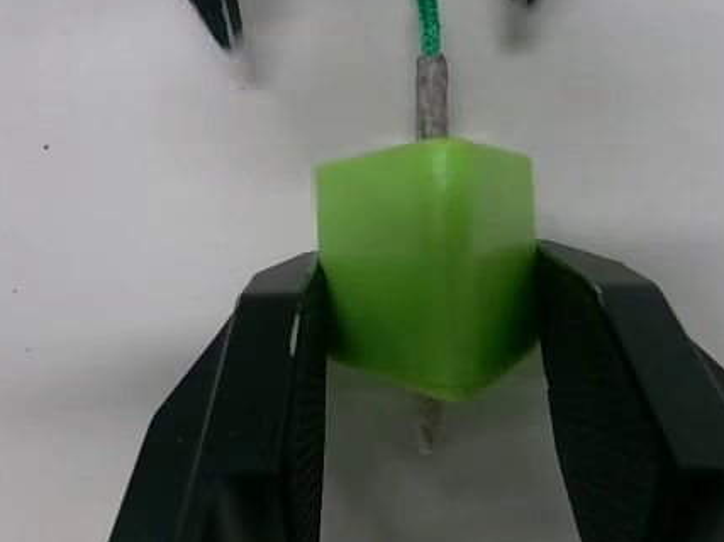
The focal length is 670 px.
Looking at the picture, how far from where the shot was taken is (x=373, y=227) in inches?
3.38

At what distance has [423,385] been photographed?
0.081m

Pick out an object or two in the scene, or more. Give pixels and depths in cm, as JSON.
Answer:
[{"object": "light green block", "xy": [426, 263], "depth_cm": 7.9}]

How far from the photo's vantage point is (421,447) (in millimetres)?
96

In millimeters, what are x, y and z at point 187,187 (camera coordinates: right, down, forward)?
(-28, -14, 106)

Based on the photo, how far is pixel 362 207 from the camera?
3.45 inches

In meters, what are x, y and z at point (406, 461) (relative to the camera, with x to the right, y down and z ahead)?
(0.006, 0.027, 0.096)

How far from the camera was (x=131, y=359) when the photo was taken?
4.03 inches

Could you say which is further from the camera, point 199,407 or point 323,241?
point 323,241

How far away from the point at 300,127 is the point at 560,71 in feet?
0.143

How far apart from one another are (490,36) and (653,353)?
6.3 centimetres

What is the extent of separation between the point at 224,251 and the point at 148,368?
21mm

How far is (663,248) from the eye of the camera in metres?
0.102

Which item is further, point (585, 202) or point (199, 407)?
point (585, 202)

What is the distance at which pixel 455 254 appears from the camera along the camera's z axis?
7.8cm

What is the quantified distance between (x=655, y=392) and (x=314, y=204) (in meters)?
0.058

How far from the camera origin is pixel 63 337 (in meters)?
0.104
